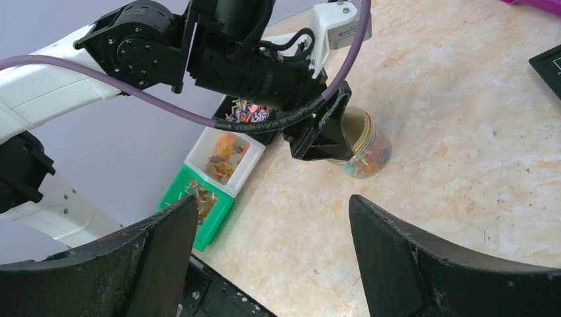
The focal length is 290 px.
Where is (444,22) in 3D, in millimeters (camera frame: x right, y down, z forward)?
(262, -221, 452)

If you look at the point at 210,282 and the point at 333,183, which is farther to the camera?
the point at 210,282

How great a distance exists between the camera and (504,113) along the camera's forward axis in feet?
1.080

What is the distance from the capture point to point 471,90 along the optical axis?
0.369 meters

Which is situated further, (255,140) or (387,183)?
(255,140)

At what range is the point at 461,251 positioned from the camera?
0.260 feet

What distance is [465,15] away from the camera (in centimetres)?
43.1

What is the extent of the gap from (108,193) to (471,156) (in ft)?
2.685

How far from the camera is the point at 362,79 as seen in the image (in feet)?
1.698

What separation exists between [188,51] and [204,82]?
0.035m

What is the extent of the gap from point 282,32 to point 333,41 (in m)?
0.630

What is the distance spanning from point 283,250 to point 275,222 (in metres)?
0.056

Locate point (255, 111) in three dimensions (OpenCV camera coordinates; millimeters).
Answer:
(-56, -108, 640)

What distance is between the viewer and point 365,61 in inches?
21.07

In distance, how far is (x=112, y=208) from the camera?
2.537ft

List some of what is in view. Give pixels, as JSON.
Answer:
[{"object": "purple cable", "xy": [26, 63]}]

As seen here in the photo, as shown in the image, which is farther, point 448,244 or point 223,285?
point 223,285

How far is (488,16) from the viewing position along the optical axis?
40.3 cm
